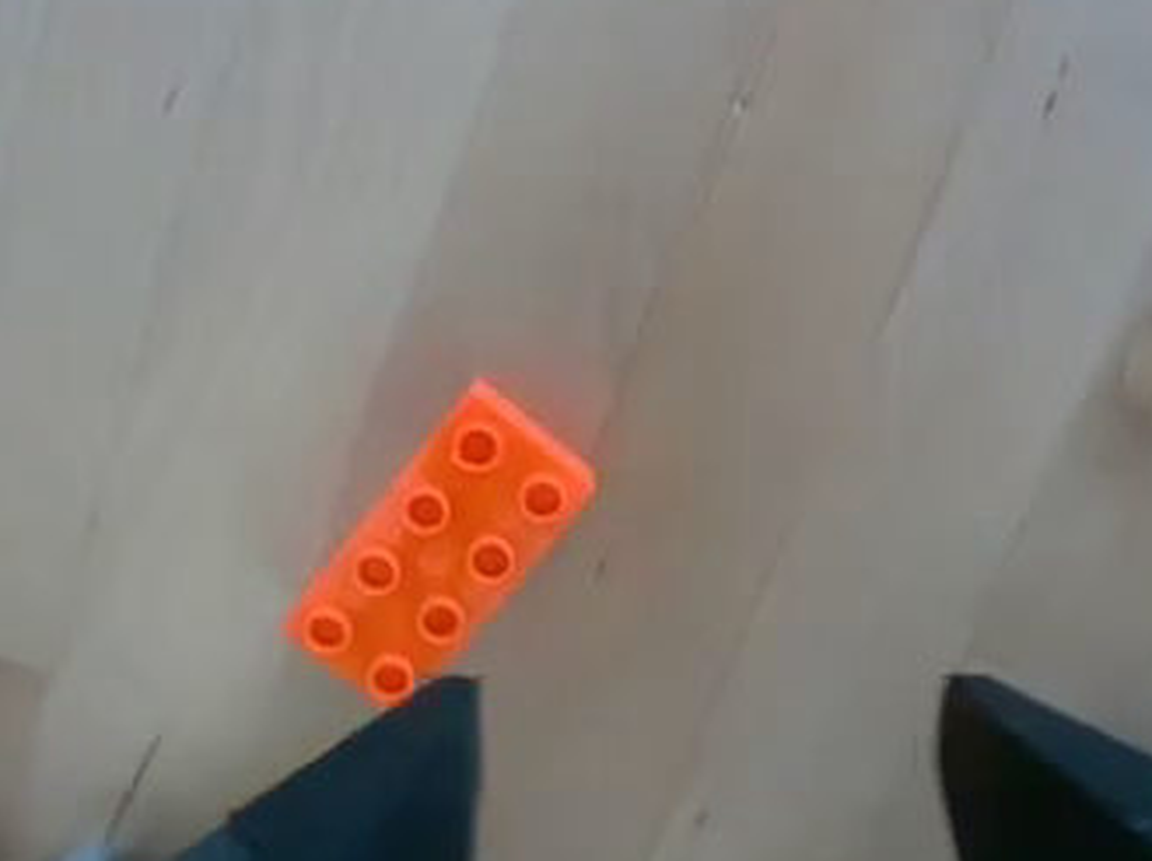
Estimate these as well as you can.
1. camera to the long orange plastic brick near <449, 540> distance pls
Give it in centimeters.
22.9
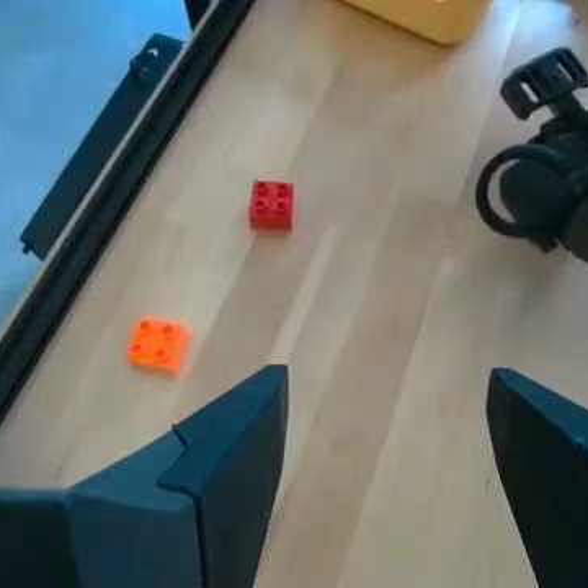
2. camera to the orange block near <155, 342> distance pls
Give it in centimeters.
35.9
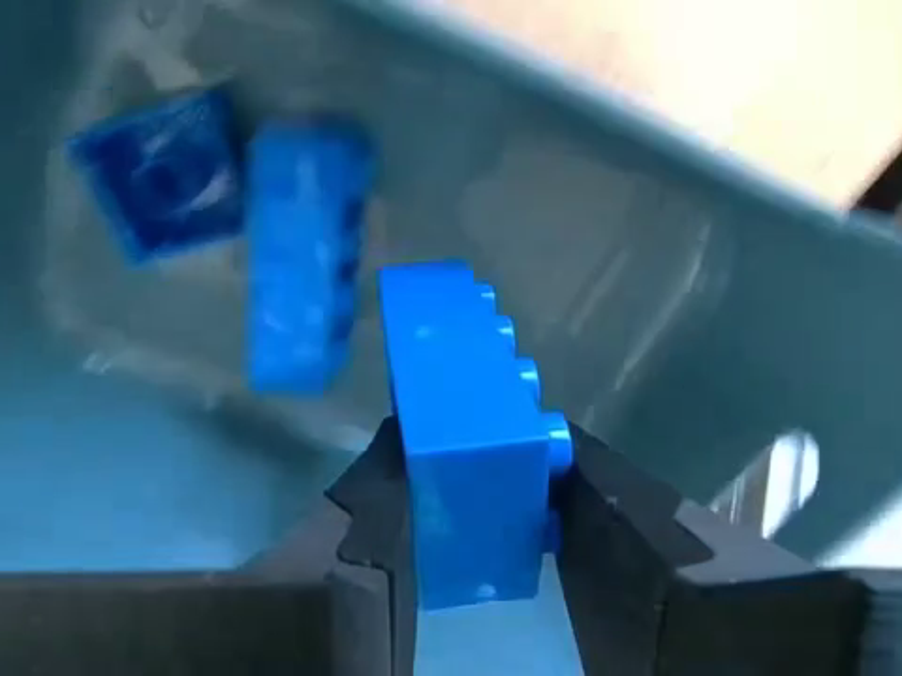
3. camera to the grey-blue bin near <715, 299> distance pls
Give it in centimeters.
18.1
